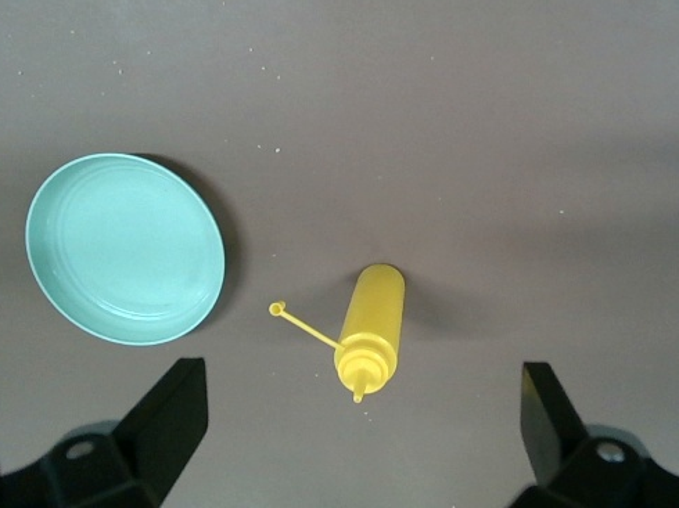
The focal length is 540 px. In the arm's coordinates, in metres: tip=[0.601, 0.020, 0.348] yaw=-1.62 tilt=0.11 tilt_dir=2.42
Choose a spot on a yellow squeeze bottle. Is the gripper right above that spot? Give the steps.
Yellow squeeze bottle: at (366, 352)
Spot straight below the gripper: (415, 166)
Error right in the image ≈ -0.032 m
Error up in the image ≈ -0.112 m
Image right, in the arm's axes = (cos(yaw), sin(yaw)) = (cos(-1.62), sin(-1.62)) = (-0.049, -0.999)
Image up, in the arm's axes = (-sin(yaw), cos(yaw)) = (0.999, -0.049)
Move = error right * image right + error up * image up = -0.032 * (-0.049, -0.999) + (-0.112) * (0.999, -0.049) = (-0.110, 0.037) m
Goal = tip + move = (0.601, 0.020) + (-0.110, 0.037) = (0.491, 0.057) m
Distance to move = sqrt((-0.110)^2 + 0.037^2) = 0.116 m
Lined up (within 0.02 m)? 0.116 >= 0.02, so no
